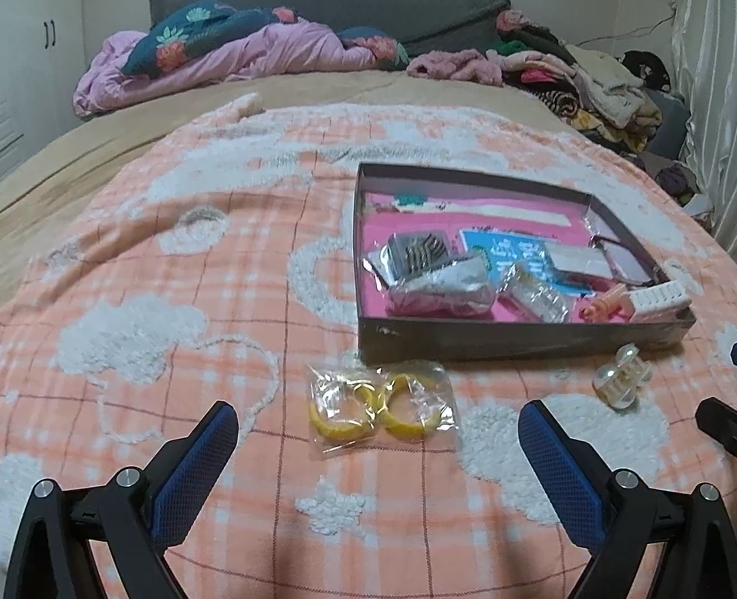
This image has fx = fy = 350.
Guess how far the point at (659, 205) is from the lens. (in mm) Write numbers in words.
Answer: four hundred seventy-one millimetres
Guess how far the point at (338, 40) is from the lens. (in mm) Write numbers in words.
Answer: one thousand one hundred sixty-eight millimetres
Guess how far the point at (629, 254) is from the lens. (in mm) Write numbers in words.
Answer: three hundred three millimetres
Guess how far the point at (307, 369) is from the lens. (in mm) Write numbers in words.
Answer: two hundred four millimetres
